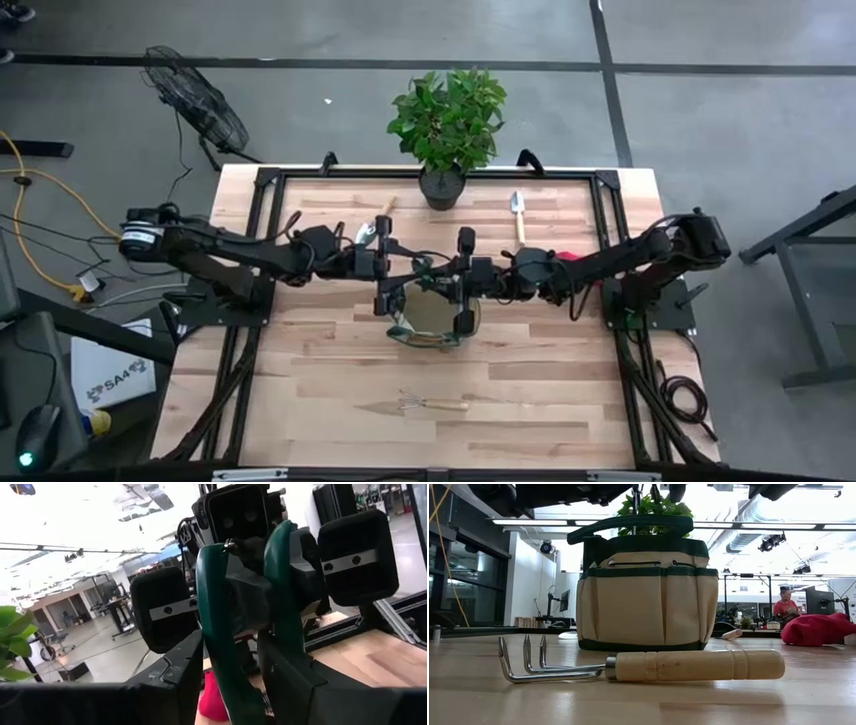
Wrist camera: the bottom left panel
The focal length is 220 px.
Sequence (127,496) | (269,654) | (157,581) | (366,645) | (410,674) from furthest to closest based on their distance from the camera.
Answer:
1. (127,496)
2. (366,645)
3. (410,674)
4. (157,581)
5. (269,654)

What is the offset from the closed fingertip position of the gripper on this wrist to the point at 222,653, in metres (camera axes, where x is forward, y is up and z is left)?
(-0.013, -0.002, 0.007)

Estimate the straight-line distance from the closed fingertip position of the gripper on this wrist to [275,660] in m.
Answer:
0.029

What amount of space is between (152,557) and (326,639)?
193.76 inches

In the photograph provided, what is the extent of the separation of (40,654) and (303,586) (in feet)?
16.789

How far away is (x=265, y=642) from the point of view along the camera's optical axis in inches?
3.76

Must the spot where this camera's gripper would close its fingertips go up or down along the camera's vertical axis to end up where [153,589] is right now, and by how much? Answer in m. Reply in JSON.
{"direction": "up", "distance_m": 0.032}

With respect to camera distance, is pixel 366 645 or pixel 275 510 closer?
pixel 275 510

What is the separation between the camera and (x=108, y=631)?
218.28 inches

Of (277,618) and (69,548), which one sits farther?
(69,548)

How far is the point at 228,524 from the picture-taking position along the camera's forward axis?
0.594ft

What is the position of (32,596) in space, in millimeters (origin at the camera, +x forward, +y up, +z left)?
(4684, 223, 3997)

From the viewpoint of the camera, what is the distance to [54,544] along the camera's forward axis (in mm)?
4453

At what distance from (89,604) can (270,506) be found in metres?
5.811

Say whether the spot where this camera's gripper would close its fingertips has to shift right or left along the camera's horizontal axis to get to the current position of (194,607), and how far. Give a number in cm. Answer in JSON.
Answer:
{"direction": "left", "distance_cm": 2.7}

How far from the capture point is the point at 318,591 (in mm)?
91

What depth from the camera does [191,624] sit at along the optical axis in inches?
7.18

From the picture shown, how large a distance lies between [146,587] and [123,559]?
5344 mm

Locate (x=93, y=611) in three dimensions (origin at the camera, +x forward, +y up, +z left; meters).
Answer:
(5.160, -0.109, 2.934)

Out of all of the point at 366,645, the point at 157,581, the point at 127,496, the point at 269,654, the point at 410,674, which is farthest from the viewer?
the point at 127,496

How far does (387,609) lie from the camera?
0.530 meters

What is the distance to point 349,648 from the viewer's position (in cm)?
54.3

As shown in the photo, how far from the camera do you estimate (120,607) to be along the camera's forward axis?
17.327ft

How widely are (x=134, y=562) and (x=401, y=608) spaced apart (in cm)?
515.3

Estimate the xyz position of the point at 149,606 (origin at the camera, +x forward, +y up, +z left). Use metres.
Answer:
(0.168, 0.000, 0.051)

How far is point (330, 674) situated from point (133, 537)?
17.670 feet

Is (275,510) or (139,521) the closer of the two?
(275,510)
